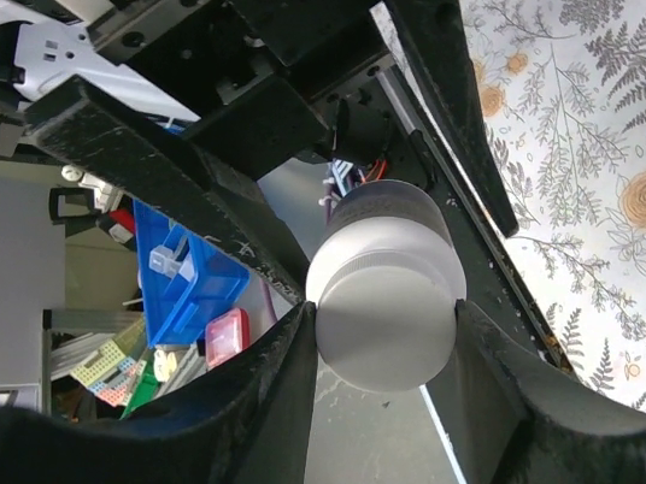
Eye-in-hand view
**camera to the point at (68, 152) distance pls
Answer in m. Number only.**
0.149

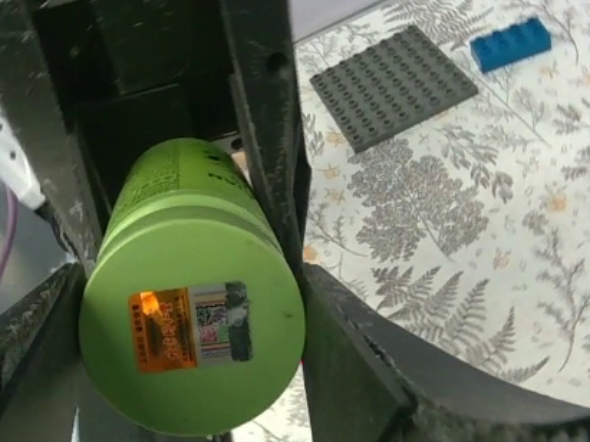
**camera to the point at (507, 314) distance pls
Answer in m. Number only.**
0.484

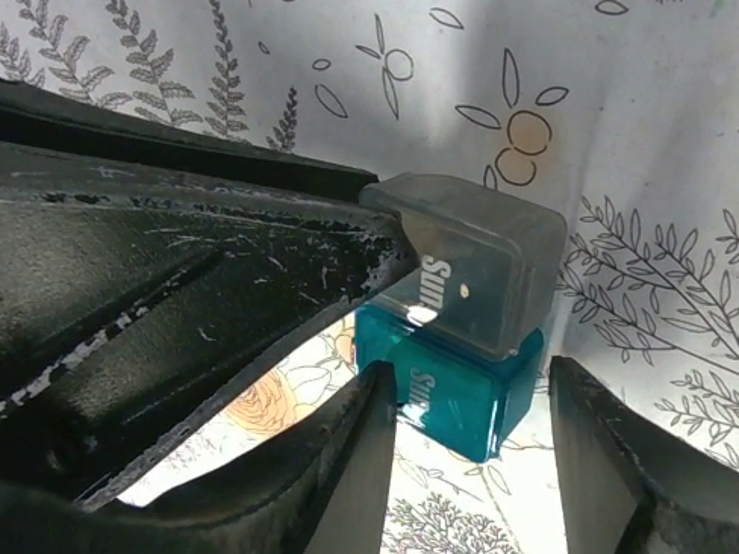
**camera to the point at (594, 17) distance pls
Answer in m. Number only.**
0.114

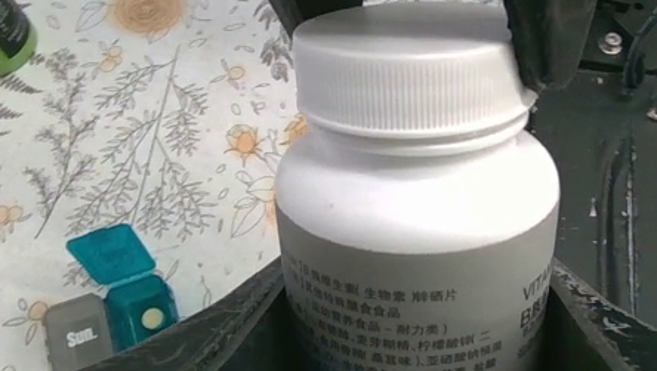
**camera to the point at (304, 39) distance pls
Answer in m. Number only.**
0.096

